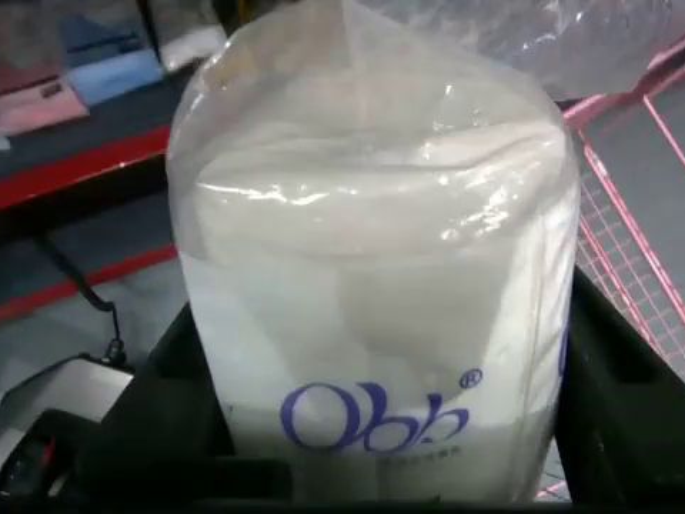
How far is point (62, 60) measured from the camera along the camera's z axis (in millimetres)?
645

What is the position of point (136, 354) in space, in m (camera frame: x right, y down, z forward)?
(-0.492, 0.234, 1.109)

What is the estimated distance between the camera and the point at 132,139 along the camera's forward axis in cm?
68.9

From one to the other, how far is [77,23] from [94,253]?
545mm

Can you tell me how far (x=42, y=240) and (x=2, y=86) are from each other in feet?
1.654

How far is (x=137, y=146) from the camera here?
70.0 cm

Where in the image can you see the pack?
(374,314)

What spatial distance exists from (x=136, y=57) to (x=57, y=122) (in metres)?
0.153

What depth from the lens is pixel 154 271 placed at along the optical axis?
1.133 meters

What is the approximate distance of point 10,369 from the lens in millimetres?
1098

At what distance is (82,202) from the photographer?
105.7 centimetres

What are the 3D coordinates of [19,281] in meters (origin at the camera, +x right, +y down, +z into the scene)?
(-0.731, 0.057, 1.050)

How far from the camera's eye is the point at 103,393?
2.827 ft

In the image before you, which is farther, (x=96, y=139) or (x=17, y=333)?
(x=17, y=333)

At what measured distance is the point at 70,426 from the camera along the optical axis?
2.829 feet

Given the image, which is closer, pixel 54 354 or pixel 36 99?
pixel 36 99

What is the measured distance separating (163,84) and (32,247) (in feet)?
2.042

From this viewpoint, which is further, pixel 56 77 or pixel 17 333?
pixel 17 333
